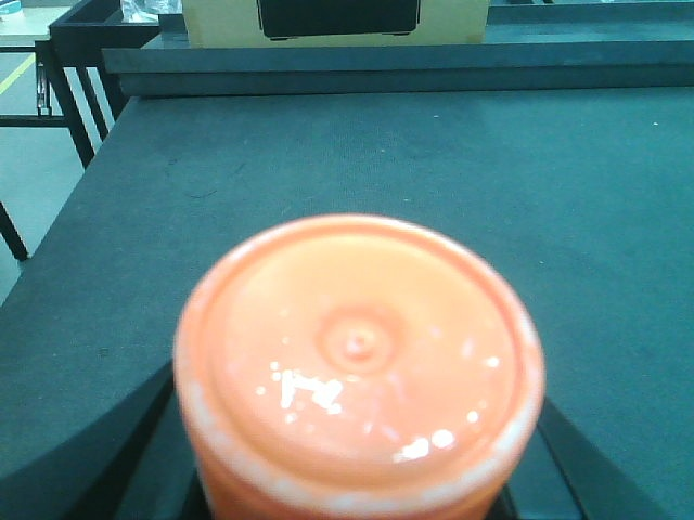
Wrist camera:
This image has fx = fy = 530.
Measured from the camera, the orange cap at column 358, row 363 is 8.1 centimetres away.
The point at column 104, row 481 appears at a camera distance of 7.5 centimetres.
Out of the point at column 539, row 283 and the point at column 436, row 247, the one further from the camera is the point at column 539, row 283.
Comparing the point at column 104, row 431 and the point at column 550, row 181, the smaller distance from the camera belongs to the point at column 104, row 431.
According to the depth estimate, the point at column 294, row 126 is 82.0 centimetres from the camera.
